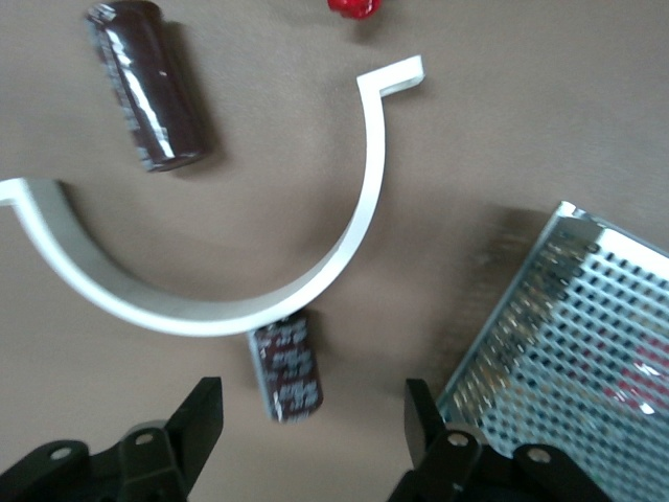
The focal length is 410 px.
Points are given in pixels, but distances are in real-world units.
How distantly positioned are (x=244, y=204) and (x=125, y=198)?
57 mm

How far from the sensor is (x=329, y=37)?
17.3cm

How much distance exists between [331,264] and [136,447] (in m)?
0.10

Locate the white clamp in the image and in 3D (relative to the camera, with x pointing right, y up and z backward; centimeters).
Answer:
(209, 304), at (-6.4, -2.5, -20.2)

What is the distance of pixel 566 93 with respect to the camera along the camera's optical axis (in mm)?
174

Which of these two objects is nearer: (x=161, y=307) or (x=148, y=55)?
(x=148, y=55)

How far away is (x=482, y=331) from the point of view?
20.1cm

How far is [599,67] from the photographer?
0.562 feet

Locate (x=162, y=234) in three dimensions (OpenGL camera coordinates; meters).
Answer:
(-0.085, 0.010, -0.196)

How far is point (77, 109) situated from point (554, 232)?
22.5 cm

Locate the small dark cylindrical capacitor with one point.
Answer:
(285, 369)

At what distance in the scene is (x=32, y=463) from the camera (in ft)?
0.33

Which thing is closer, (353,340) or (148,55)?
(148,55)

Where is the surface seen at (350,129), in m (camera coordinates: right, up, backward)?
(0.006, 0.057, -0.181)

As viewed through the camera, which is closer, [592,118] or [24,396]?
[592,118]

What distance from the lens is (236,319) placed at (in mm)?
183

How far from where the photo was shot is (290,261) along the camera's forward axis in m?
0.20

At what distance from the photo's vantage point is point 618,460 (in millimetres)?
176

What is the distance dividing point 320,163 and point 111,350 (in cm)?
14.7
